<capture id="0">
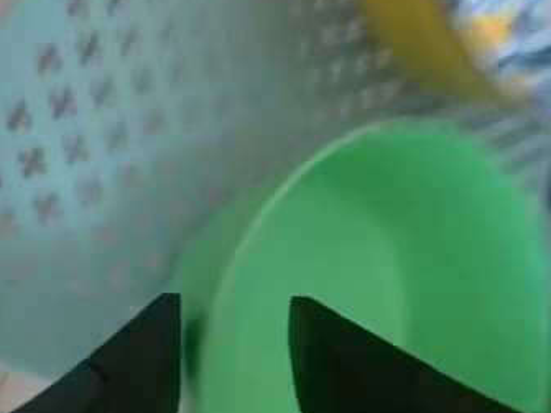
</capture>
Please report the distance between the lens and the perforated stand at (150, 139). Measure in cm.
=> 13.7
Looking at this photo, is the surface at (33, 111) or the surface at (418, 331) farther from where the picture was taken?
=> surface at (418, 331)
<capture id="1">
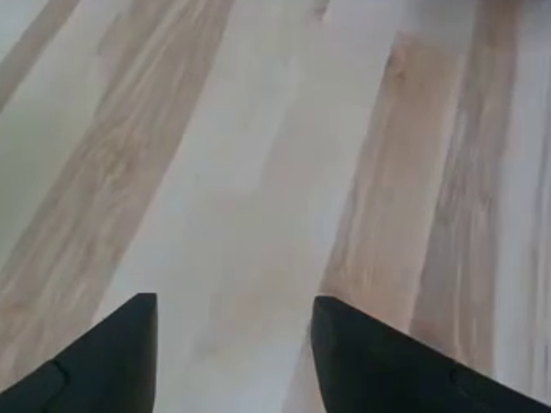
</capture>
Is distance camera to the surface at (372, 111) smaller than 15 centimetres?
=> no
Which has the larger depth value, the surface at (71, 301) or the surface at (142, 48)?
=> surface at (142, 48)
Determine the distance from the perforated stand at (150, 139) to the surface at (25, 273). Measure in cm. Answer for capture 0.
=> 4.6
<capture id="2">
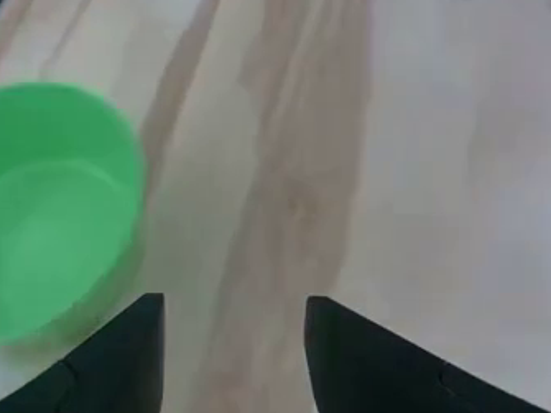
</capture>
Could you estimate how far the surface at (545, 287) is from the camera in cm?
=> 21.5
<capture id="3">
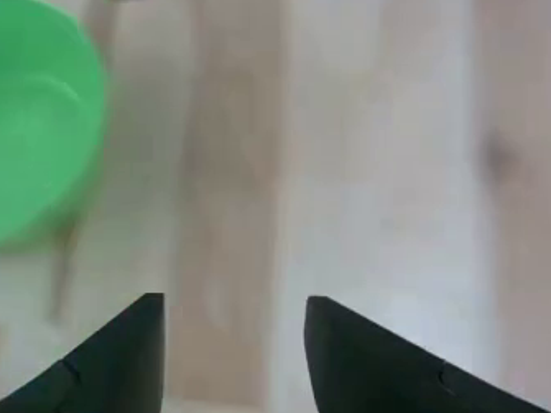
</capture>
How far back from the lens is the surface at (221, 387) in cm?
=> 21.3
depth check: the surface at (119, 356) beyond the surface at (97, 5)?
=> no
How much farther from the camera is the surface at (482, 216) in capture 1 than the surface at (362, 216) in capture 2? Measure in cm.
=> 5.1
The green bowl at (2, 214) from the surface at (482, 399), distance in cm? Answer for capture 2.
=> 23.1
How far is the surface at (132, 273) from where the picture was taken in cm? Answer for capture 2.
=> 21.8
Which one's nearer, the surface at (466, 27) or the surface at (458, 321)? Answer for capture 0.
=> surface at (466, 27)
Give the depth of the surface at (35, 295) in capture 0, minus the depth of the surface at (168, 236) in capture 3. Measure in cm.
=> -11.5
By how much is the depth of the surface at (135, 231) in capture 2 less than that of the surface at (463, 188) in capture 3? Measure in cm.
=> 5.0
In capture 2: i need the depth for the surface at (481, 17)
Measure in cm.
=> 28.3
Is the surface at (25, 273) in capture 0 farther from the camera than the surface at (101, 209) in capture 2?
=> no
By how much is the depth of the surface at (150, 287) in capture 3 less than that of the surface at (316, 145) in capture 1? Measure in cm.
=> 5.6
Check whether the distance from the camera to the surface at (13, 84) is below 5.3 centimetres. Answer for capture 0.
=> no
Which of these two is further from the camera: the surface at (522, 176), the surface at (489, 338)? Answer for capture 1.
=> surface at (522, 176)
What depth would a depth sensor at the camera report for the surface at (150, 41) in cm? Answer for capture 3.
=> 27.0
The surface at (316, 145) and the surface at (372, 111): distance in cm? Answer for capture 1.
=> 4.1
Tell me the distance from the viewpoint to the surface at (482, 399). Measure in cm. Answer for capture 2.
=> 6.9
